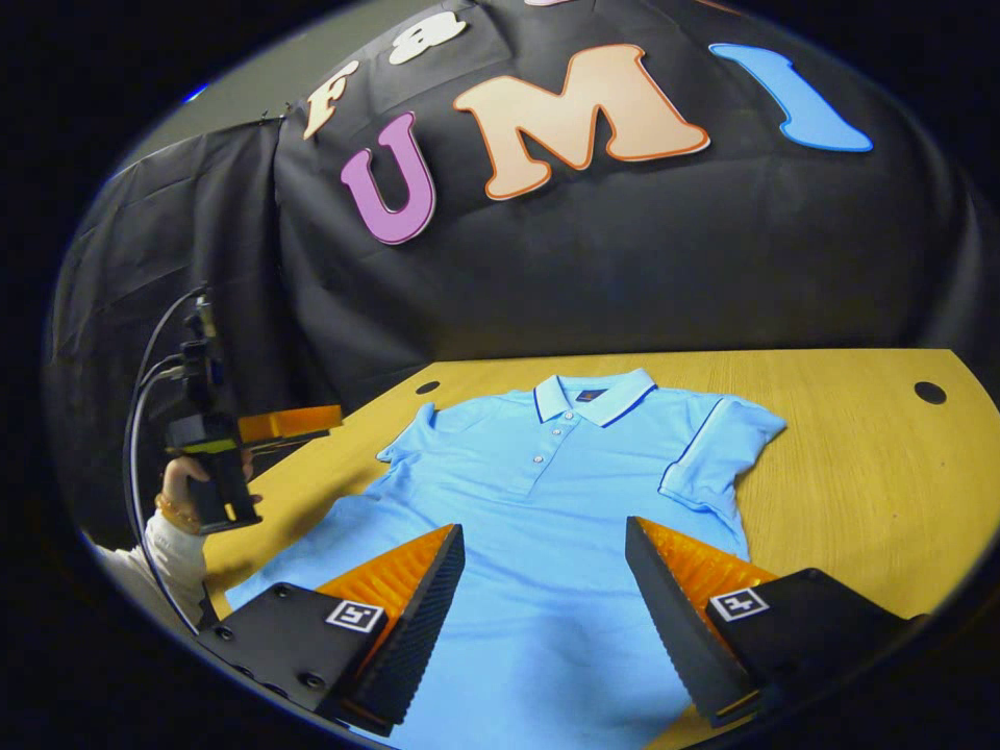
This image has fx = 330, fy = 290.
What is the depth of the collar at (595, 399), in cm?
45.4
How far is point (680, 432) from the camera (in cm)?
33.6
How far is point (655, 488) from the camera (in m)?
0.27
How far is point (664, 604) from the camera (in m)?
0.08
